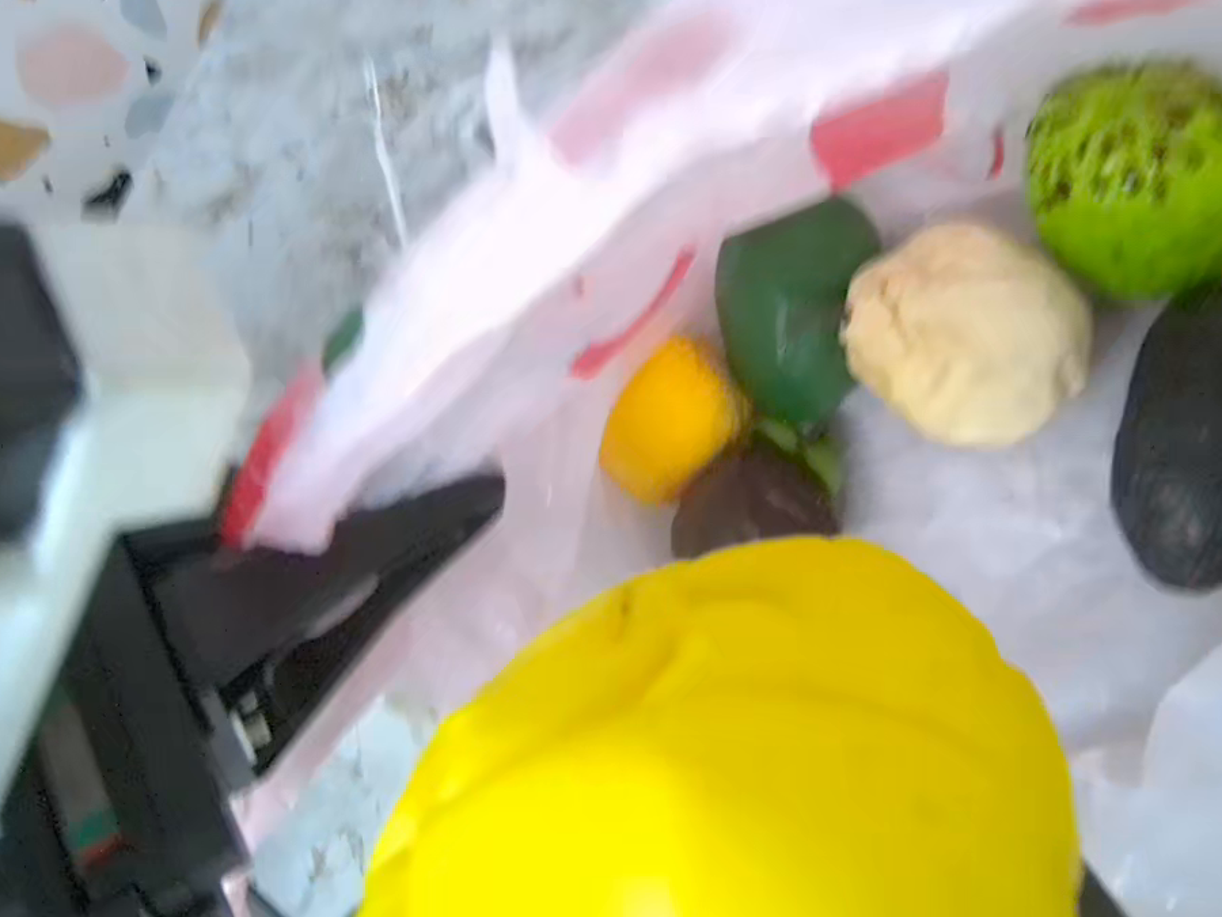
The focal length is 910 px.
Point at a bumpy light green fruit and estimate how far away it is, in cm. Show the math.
Pixel: (1138, 136)
Endpoints: (1138, 63), (1152, 297)
Size in pixels = sqrt((1152 - 1138)**2 + (297 - 63)**2) = 234 px
Physical size ~ 7.0 cm
Distance = focal length * physical size / size in pixels = 910 * 7.0 / 234 = 27.2 cm
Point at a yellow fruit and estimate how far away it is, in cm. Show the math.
Pixel: (676, 420)
Endpoints: (610, 476), (722, 369)
Size in pixels = sqrt((722 - 610)**2 + (476 - 369)**2) = 155 px
Physical size ~ 5.7 cm
Distance = focal length * physical size / size in pixels = 910 * 5.7 / 155 = 33.5 cm
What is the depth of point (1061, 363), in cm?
28.3
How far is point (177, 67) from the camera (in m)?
0.657
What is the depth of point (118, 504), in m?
0.119
